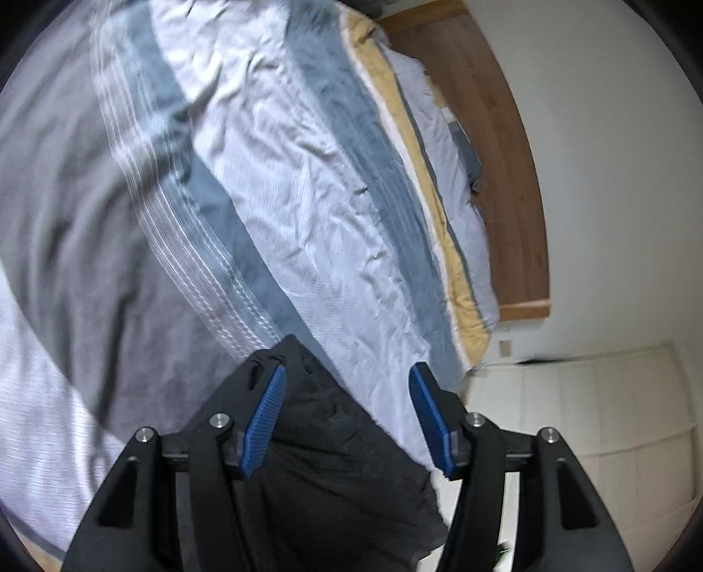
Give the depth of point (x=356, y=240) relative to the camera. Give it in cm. 48.2cm or so.
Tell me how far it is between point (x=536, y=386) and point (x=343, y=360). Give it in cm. They're about 169.6cm apart.
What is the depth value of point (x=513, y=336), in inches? Roughly 61.0in from the viewpoint.
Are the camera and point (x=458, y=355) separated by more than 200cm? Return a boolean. false
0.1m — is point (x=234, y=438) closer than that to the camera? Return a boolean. true
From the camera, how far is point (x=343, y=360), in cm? 42.7cm.
